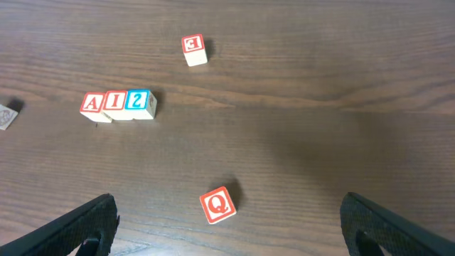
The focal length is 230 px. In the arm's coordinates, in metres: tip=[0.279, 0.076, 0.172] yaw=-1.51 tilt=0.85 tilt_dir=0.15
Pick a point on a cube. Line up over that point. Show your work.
Cube: at (193, 46)
Going straight down, the gripper lands at: (241, 223)
Error right in the picture: about -0.061 m
Error up in the picture: about 0.229 m
Picture right, in the arm's axes = (cos(yaw), sin(yaw)) = (cos(-1.51), sin(-1.51)) = (0.061, -0.998)
Picture up, in the arm's axes = (-sin(yaw), cos(yaw)) = (0.998, 0.061)
Move = error right * picture right + error up * picture up = -0.061 * (0.061, -0.998) + 0.229 * (0.998, 0.061) = (0.225, 0.075) m
New position = tip + move = (0.279, 0.076) + (0.225, 0.075) = (0.504, 0.151) m
Distance to move = sqrt(0.225^2 + 0.075^2) = 0.237 m
Lined up to begin with (within 0.02 m)? 0.237 >= 0.02, so no
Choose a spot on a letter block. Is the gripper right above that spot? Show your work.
Letter block: at (90, 109)
Going straight down, the gripper lands at: (241, 223)
Error right in the picture: about -0.193 m
Error up in the picture: about 0.135 m
Picture right, in the arm's axes = (cos(yaw), sin(yaw)) = (cos(-1.51), sin(-1.51)) = (0.061, -0.998)
Picture up, in the arm's axes = (-sin(yaw), cos(yaw)) = (0.998, 0.061)
Move = error right * picture right + error up * picture up = -0.193 * (0.061, -0.998) + 0.135 * (0.998, 0.061) = (0.123, 0.201) m
New position = tip + move = (0.279, 0.076) + (0.123, 0.201) = (0.402, 0.277) m
Distance to move = sqrt(0.123^2 + 0.201^2) = 0.236 m
Lined up (within 0.02 m)? 0.236 >= 0.02, so no
